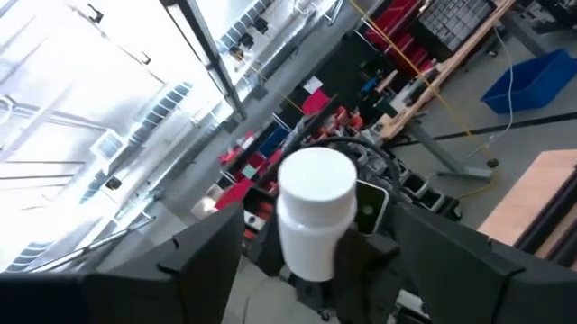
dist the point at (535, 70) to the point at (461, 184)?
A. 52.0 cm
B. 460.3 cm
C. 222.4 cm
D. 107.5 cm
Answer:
D. 107.5 cm
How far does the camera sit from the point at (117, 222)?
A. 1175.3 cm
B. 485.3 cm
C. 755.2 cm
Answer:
B. 485.3 cm
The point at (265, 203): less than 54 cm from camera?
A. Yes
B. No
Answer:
A. Yes
